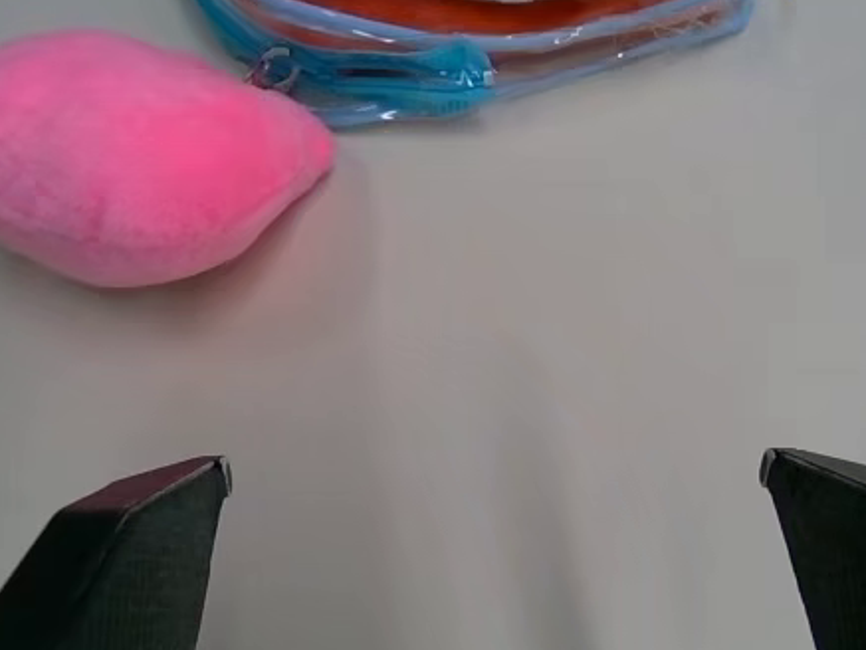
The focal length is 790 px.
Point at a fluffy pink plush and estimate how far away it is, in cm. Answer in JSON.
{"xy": [119, 161], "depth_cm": 16.8}
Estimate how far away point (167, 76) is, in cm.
17.9
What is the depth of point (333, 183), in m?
0.24
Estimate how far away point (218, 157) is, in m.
0.18
